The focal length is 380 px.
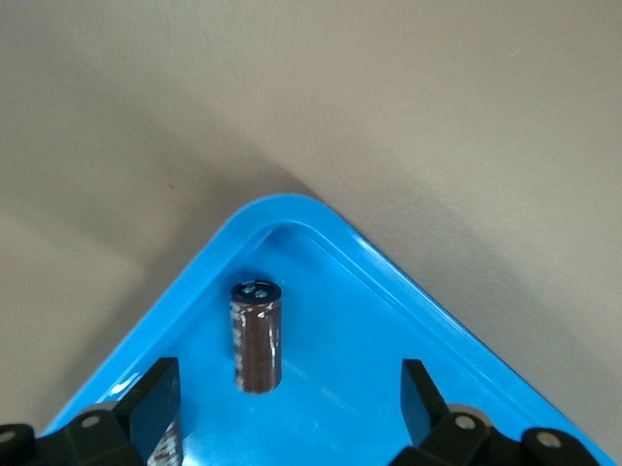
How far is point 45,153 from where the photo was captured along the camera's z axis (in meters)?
0.203

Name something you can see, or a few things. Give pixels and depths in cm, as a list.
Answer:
- brown electrolytic capacitor (257,336): 20.7 cm

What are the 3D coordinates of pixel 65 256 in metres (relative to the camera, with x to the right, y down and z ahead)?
(-0.148, 0.012, 0.222)

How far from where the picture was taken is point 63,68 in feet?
0.622

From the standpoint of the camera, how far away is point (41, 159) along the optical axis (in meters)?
0.204

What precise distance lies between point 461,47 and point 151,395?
20.9 centimetres

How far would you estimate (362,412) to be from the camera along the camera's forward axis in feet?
0.861

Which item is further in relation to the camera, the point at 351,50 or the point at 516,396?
the point at 516,396

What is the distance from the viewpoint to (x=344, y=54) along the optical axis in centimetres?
19.1

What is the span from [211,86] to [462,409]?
0.182m

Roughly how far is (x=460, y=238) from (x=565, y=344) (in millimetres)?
111

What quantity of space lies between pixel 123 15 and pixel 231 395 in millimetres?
231

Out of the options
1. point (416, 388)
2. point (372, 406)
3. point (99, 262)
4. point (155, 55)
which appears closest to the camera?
point (416, 388)

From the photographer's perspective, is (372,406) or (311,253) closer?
(311,253)

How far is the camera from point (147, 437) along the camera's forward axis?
12.1 centimetres

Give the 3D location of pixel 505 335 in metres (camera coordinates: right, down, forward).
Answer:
(0.127, 0.065, 0.247)

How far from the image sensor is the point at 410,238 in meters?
0.223

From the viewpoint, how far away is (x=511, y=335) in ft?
0.811
